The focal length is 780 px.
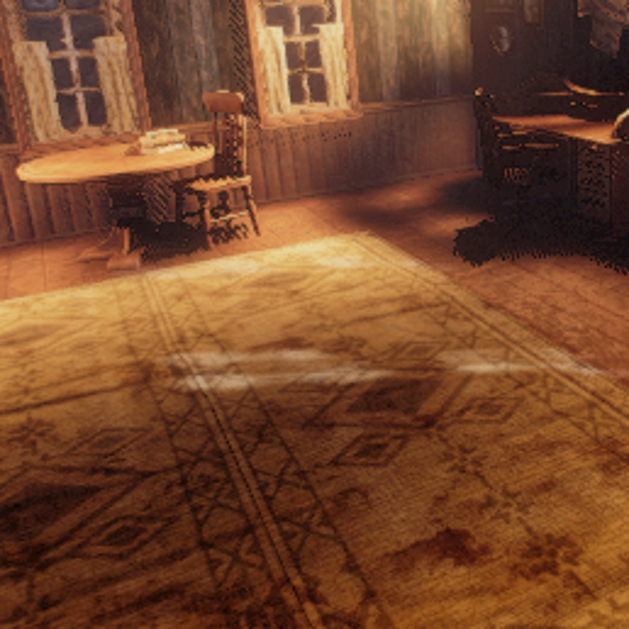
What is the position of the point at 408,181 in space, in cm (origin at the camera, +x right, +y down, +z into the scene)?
(105, -145, 837)

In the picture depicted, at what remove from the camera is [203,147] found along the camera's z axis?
6.65 meters

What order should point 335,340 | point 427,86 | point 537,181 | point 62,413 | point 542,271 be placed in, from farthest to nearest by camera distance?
point 427,86
point 537,181
point 542,271
point 335,340
point 62,413

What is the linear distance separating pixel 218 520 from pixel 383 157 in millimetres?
5713

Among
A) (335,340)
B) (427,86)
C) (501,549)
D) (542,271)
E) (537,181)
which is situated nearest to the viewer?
(501,549)

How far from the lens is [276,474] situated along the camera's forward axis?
342cm

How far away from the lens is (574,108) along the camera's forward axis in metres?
6.15

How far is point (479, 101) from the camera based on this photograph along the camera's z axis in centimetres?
583

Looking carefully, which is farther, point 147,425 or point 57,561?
point 147,425

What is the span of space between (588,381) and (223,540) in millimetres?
1798

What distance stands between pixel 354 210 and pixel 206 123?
1633 millimetres

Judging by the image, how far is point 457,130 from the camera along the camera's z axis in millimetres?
8399

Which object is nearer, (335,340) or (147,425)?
(147,425)

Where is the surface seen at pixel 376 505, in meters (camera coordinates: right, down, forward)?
(0.27, 0.71, 3.10)

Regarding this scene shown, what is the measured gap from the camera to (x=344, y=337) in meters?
4.58

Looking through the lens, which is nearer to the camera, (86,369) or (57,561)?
(57,561)

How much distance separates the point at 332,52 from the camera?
7711mm

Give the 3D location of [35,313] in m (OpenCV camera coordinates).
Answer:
(-1.71, -0.06, 5.65)

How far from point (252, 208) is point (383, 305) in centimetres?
228

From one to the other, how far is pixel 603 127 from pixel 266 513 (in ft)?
13.3

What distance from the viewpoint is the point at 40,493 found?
3592 millimetres

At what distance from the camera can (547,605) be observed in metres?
2.48

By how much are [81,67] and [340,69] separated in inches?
1342
